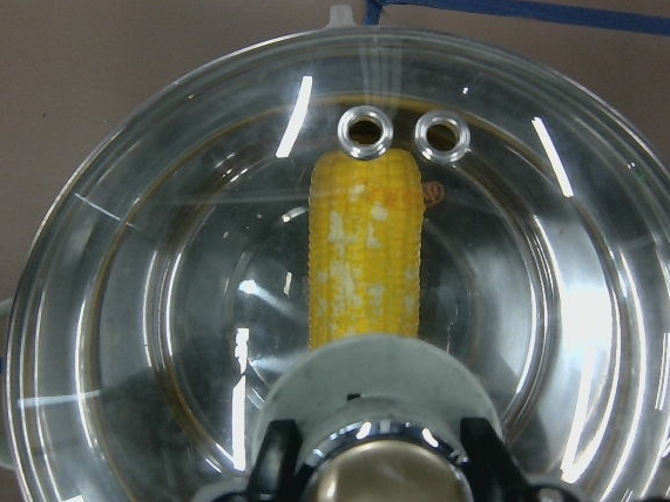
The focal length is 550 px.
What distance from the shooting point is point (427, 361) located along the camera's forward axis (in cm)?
15.3

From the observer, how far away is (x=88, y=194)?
0.187m

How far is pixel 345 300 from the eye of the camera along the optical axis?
0.228 metres

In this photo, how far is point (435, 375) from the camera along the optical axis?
0.151m

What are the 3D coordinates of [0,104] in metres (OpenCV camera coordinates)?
(-0.191, -0.084, 0.312)

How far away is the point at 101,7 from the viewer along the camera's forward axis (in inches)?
12.03

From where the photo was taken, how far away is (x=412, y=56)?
19.6 centimetres

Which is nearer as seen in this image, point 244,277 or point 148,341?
point 148,341

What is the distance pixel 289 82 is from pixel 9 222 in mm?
215

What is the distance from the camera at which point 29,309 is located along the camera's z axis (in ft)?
0.607

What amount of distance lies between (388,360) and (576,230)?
0.382 ft

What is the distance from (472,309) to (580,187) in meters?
0.090

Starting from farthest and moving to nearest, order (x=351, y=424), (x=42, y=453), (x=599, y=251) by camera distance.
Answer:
(x=599, y=251) > (x=42, y=453) > (x=351, y=424)

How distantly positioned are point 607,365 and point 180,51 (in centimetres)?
26.9

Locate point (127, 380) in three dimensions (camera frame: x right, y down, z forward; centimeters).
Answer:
(-8.5, 5.3, 22.2)

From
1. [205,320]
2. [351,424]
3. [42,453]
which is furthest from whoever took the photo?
[205,320]

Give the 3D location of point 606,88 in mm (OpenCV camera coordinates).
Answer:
(154, -92, 309)

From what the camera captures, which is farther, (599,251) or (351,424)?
(599,251)

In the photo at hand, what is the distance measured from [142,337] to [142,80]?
0.514 ft

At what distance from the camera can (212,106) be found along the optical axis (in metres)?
0.196

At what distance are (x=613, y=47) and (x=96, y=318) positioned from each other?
0.987ft

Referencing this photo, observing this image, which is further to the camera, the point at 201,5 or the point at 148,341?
the point at 201,5

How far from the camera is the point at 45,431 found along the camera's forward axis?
0.190 metres
